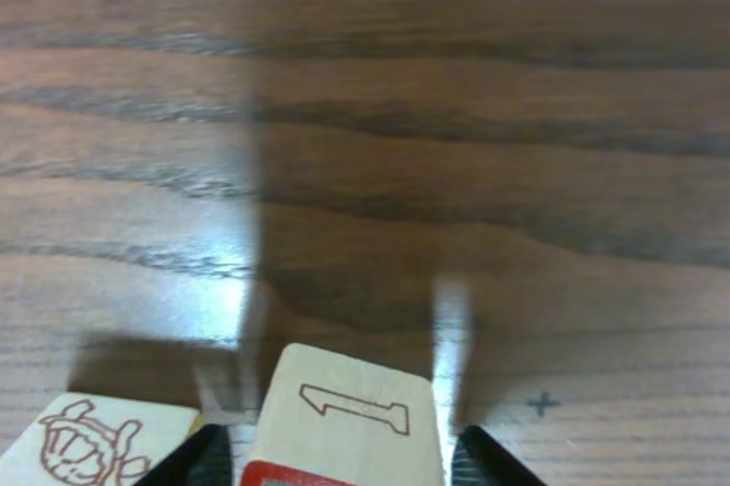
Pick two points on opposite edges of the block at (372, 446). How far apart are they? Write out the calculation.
Physical span ≈ 3.0 cm
Endpoints: (253, 446), (439, 446)
Span in pixels = 439 - 253 = 186 px
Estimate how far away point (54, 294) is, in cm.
9.5
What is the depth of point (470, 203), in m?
0.081
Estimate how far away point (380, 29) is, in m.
0.071
